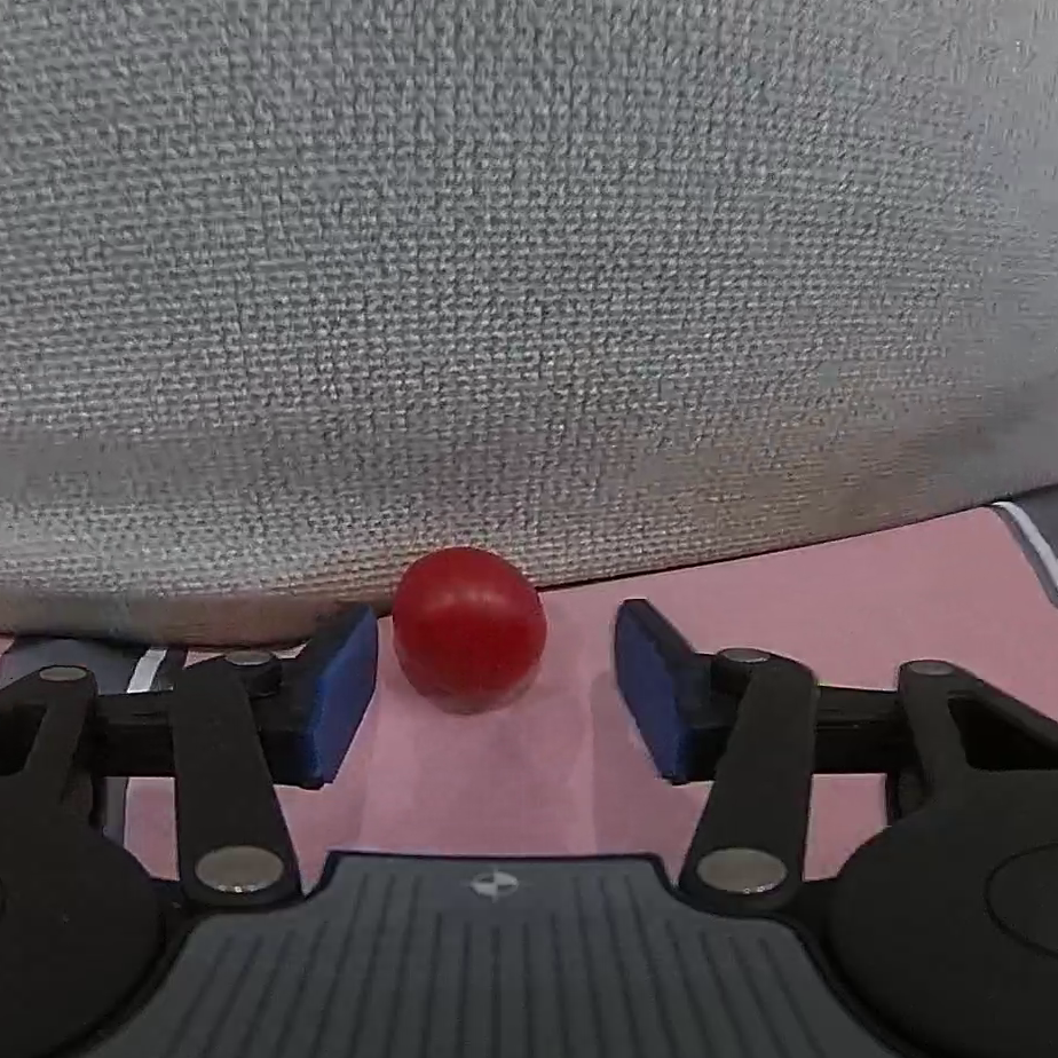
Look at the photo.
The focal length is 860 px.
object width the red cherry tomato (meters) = 0.030
